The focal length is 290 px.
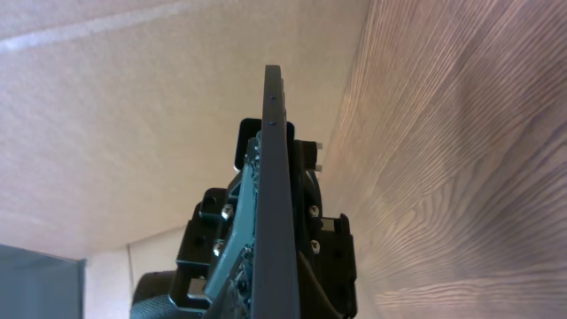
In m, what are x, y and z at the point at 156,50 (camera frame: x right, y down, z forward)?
(-0.158, -0.136, 0.362)

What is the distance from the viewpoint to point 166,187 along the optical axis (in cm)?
65.8

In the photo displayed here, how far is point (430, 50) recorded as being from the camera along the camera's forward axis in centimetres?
34.1

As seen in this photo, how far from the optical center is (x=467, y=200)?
0.36 meters

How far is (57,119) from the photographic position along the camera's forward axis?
0.40 metres

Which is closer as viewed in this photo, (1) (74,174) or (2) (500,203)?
(2) (500,203)

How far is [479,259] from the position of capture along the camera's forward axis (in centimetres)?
37.8

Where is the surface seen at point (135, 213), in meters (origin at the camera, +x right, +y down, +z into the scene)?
(-0.359, 0.137, 0.711)

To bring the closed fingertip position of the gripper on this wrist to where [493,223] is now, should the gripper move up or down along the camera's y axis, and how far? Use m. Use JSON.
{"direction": "down", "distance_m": 0.043}

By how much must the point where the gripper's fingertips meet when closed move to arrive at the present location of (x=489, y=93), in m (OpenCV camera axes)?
(0.212, -0.100, 0.194)

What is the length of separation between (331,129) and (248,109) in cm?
25.0

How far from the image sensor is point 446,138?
0.36m

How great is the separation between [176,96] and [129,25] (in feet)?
0.42

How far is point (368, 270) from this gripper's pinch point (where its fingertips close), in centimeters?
80.5

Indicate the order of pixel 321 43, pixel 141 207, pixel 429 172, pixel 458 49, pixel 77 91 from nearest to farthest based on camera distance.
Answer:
pixel 458 49
pixel 77 91
pixel 429 172
pixel 321 43
pixel 141 207

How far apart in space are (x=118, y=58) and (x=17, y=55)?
96 mm

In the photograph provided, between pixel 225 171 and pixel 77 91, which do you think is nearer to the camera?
pixel 77 91

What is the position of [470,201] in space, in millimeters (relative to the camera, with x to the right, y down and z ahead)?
(239, 55, 359)

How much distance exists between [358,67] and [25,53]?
0.46m

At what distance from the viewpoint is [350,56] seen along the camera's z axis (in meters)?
0.49

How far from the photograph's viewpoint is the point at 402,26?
36.9 centimetres

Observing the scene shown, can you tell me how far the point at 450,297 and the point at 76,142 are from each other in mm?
652

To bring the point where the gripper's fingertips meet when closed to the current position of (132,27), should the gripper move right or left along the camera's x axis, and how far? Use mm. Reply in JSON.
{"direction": "left", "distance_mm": 170}

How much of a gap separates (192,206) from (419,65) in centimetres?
65.3

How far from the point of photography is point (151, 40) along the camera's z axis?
348mm

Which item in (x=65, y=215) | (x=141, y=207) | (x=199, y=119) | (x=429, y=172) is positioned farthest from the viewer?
(x=141, y=207)

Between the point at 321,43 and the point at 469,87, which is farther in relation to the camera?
the point at 321,43
